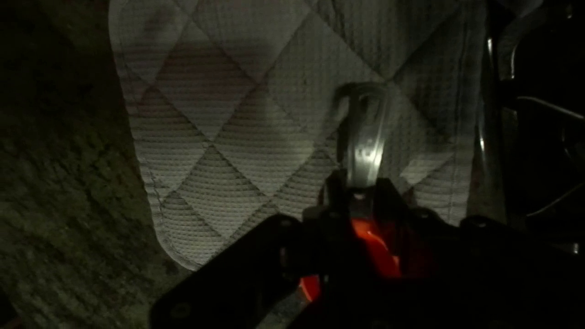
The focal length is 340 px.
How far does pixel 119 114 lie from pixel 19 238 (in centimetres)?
19.8

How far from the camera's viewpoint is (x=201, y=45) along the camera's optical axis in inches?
7.48

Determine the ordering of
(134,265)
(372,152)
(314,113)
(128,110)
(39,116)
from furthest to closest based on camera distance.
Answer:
1. (134,265)
2. (39,116)
3. (128,110)
4. (314,113)
5. (372,152)

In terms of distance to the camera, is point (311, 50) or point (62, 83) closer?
point (311, 50)

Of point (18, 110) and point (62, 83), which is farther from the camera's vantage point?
point (18, 110)

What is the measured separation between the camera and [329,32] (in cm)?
16.7

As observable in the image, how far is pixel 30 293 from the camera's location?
1.150ft

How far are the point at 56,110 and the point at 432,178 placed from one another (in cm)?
26.6

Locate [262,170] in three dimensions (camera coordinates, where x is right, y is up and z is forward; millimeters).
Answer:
(-20, -3, 206)

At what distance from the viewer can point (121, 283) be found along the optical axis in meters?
0.301

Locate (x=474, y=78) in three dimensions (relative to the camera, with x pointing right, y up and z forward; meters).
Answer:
(0.084, 0.041, 0.157)

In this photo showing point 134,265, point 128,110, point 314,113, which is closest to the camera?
point 314,113

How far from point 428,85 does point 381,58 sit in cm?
2.6

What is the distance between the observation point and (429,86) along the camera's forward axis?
163 mm

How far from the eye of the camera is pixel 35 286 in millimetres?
344

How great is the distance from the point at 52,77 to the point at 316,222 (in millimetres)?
231

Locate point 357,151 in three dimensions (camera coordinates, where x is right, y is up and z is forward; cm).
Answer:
(3.1, 0.7, 16.3)

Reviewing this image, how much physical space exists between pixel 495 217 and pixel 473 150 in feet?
0.160

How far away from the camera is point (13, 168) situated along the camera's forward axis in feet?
0.950

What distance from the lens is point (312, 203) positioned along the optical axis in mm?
203

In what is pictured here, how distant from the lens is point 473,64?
155mm

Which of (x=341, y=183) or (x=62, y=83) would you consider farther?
(x=62, y=83)

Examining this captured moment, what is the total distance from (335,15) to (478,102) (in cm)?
8.1
